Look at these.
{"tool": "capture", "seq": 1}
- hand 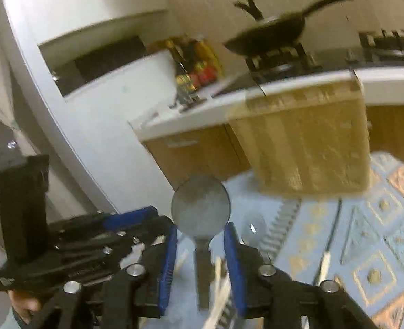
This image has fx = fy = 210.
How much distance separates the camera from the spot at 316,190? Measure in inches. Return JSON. {"result_in": 10.5}
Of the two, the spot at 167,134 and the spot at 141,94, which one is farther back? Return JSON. {"result": "spot at 141,94"}
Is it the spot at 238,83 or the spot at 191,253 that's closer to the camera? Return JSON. {"result": "spot at 191,253"}
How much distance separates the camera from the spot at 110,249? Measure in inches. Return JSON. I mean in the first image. {"result_in": 5.5}
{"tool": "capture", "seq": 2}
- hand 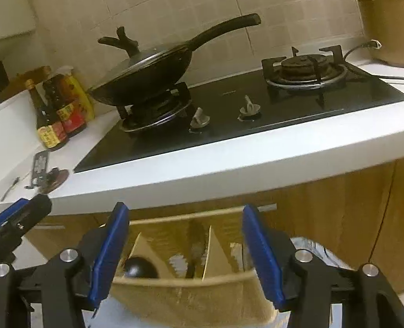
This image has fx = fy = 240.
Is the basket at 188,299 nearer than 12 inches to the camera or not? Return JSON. {"result": true}
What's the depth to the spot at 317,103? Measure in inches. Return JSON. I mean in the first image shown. {"result_in": 7.6}
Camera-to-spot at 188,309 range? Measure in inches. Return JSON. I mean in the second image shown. {"result_in": 8.4}
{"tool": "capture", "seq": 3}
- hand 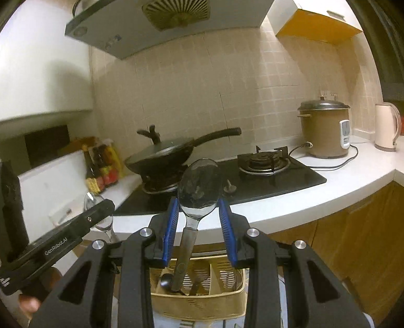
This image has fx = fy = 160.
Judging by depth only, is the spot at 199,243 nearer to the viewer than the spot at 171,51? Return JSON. {"result": true}
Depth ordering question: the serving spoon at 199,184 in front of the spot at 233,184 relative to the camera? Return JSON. {"result": true}
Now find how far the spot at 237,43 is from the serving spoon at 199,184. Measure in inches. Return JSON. {"result_in": 36.7}
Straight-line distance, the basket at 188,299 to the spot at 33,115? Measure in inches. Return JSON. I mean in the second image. {"result_in": 34.6}
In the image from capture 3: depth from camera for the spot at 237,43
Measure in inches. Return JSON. {"result_in": 27.8}
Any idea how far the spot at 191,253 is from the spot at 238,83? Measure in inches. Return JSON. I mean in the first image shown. {"result_in": 20.6}
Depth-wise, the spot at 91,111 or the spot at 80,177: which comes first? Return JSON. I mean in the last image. {"result": "spot at 80,177"}
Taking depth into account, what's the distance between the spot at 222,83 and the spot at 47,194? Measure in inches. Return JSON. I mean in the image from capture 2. {"result_in": 22.4}
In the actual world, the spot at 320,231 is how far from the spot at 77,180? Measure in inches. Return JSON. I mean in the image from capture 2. {"result_in": 20.0}
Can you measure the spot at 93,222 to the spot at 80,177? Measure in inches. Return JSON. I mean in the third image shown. {"result_in": 30.8}
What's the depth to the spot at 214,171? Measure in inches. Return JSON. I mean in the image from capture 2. {"result_in": 13.6}
